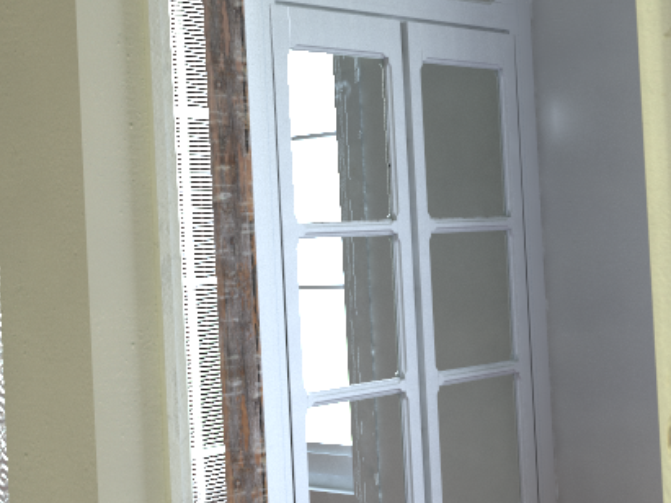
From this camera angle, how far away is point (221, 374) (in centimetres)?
343

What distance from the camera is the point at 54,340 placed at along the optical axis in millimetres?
1339

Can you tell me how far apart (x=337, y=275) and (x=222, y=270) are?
1.45ft

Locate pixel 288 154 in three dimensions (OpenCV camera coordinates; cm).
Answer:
(-12, -25, 365)

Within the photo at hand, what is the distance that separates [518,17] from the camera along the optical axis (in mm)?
4459

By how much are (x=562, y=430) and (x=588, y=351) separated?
0.86 ft

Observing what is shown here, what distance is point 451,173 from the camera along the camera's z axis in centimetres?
419

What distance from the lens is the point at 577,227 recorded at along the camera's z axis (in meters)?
4.44

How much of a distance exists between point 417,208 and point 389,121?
0.84 ft

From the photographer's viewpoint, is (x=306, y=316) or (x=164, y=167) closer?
(x=164, y=167)

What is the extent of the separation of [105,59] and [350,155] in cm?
254

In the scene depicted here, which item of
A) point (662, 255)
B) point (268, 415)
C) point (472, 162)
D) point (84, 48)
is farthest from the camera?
point (472, 162)

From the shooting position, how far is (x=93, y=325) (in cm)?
131

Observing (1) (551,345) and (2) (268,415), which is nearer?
(2) (268,415)

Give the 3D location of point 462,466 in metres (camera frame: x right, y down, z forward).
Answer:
(0.36, 0.61, 4.18)

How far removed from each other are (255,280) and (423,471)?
2.86 feet

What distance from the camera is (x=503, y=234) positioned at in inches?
172

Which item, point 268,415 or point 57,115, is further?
point 268,415

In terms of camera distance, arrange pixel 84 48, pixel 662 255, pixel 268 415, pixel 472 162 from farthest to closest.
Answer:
pixel 472 162, pixel 268 415, pixel 84 48, pixel 662 255

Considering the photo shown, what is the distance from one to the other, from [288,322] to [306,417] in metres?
0.25

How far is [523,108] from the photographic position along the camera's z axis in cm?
446

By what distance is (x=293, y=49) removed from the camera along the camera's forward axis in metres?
3.69

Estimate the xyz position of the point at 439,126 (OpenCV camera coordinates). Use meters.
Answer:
(0.30, -0.36, 4.16)
